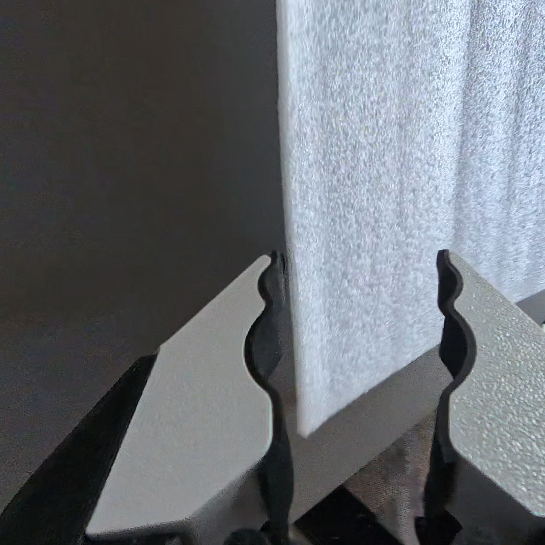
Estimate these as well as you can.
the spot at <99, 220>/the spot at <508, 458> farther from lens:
spot at <99, 220>
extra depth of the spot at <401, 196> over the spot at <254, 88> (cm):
4.3
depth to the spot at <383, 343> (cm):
20.9
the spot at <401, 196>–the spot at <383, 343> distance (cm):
7.1
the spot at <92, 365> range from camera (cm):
14.4
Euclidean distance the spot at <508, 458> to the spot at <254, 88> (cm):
12.6
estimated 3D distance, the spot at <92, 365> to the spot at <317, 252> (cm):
8.3
